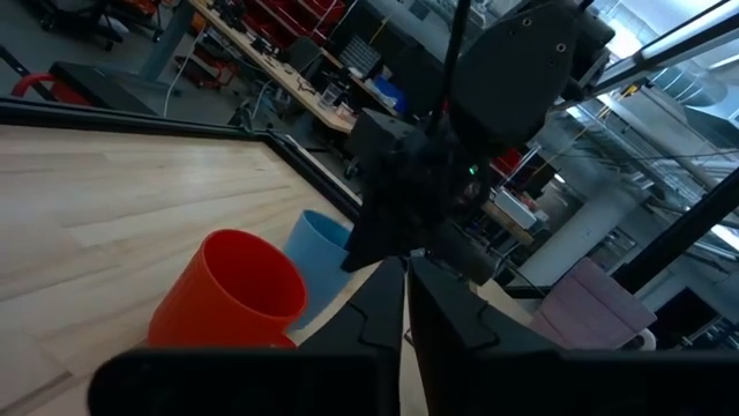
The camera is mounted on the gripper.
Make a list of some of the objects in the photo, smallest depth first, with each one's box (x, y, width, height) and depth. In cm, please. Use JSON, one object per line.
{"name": "red cup", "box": [148, 230, 159, 118], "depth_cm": 30.6}
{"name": "wooden desk", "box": [0, 125, 425, 291], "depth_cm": 31.9}
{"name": "light blue cup", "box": [283, 210, 69, 119], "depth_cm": 33.0}
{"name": "wooden desk", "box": [188, 0, 166, 134], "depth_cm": 223.6}
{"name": "clear drinking glass", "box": [319, 83, 23, 27], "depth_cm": 230.6}
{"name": "wooden desk", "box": [482, 201, 53, 45], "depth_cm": 240.5}

